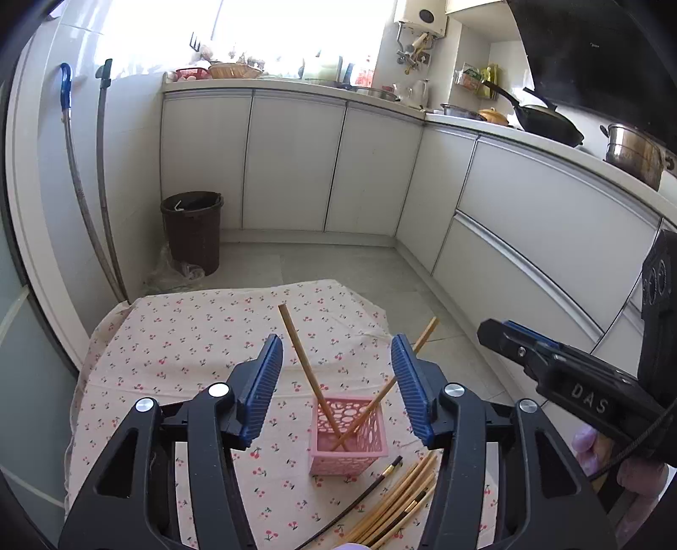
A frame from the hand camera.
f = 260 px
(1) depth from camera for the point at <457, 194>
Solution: Approximately 93.0cm.
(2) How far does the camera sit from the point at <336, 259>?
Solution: The depth is 126.7cm.
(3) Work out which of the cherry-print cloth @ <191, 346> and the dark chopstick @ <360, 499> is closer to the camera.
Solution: the dark chopstick
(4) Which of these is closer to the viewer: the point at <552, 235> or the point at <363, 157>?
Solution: The point at <552, 235>, I think.
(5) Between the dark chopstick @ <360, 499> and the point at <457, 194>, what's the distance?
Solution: About 102.3cm.
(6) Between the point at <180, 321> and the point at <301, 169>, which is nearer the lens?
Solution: The point at <180, 321> is nearer.
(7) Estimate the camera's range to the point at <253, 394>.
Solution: Roughly 8.1cm from the viewpoint.
